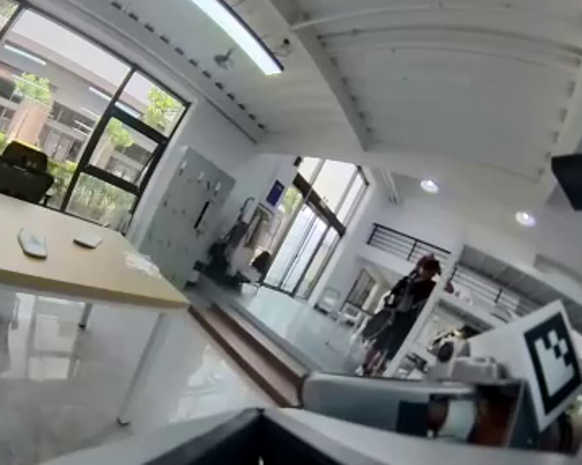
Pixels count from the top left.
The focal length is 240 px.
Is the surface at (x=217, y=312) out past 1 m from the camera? Yes
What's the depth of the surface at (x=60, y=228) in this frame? Roughly 0.84 m
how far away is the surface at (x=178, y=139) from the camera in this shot Roughly 3.00 m
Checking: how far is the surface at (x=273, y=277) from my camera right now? Roughly 5.81 m
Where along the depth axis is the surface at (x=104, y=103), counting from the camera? Roughly 2.43 m
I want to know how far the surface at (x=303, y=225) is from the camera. Roughly 5.99 m
